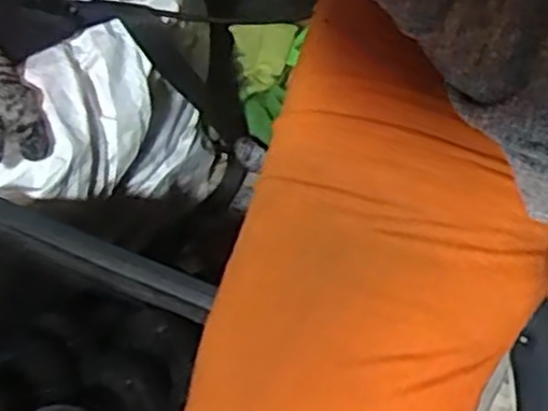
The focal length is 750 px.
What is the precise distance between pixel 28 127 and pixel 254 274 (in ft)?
0.90

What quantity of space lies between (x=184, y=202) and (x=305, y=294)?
1.389 feet

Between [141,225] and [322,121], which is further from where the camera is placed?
[141,225]

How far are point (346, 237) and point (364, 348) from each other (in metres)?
0.05

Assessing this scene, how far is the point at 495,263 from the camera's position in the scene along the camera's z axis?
15.08 inches

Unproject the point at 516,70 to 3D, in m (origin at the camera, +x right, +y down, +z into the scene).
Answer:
(0.114, -0.063, 0.341)

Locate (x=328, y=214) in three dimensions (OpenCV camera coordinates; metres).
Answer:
(0.028, 0.004, 0.374)

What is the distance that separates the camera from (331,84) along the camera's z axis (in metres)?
0.41

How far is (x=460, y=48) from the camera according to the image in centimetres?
35.2

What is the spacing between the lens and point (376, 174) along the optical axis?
14.67 inches

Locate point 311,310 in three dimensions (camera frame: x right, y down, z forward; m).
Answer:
(0.019, 0.049, 0.364)

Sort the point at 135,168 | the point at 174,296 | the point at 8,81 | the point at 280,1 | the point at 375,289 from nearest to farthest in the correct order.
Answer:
the point at 375,289, the point at 174,296, the point at 8,81, the point at 135,168, the point at 280,1

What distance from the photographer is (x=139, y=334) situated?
58.5 cm

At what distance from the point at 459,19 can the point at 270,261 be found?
0.15 metres

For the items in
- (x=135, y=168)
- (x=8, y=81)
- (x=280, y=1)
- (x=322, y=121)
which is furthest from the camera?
(x=280, y=1)

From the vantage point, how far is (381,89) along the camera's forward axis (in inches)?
15.78

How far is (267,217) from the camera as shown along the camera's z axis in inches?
15.86

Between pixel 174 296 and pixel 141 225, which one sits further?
pixel 141 225

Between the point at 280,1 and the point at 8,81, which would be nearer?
the point at 8,81

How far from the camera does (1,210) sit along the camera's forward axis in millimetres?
540

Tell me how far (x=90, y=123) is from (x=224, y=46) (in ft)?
0.73

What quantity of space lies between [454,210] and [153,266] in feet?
0.73

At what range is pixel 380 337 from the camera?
1.187 ft
